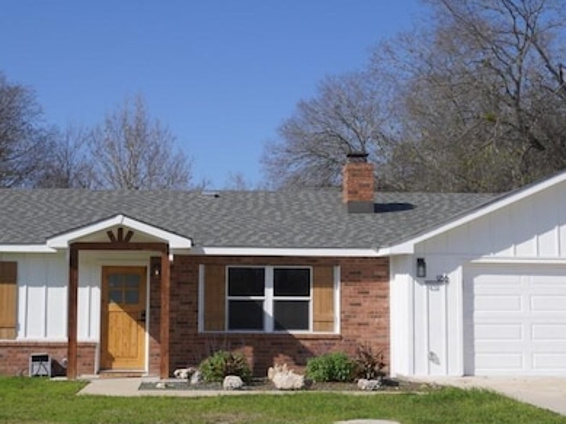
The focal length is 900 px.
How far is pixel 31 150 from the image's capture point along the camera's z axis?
3974 cm

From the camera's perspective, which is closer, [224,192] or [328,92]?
[224,192]

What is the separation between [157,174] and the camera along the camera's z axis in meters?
40.7

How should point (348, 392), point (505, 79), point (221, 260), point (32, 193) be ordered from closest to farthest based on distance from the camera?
point (348, 392), point (221, 260), point (32, 193), point (505, 79)

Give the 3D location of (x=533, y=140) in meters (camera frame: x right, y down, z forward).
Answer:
(9.09, -2.63, 33.39)

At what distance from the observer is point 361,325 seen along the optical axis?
716 inches

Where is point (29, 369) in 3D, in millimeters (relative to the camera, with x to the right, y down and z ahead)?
(-4942, 3086, 17404)

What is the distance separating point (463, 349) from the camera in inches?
681

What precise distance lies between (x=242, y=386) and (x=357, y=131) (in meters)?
25.2

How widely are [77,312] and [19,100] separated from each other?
23901mm

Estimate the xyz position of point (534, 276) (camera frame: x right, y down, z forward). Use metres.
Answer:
(4.85, 1.25, 17.73)

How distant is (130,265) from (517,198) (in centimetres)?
768

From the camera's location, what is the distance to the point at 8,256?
17741 millimetres

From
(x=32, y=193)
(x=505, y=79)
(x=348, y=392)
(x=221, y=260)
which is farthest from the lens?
(x=505, y=79)

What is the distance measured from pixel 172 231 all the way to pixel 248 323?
96.4 inches

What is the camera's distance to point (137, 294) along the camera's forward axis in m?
18.2

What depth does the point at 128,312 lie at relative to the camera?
18139 millimetres

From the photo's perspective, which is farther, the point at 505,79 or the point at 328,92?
the point at 328,92

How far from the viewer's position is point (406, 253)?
17.2 meters

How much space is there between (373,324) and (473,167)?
16058 mm

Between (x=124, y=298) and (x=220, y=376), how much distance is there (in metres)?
3.17

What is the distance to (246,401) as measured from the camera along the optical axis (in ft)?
45.0

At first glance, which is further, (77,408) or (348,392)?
(348,392)
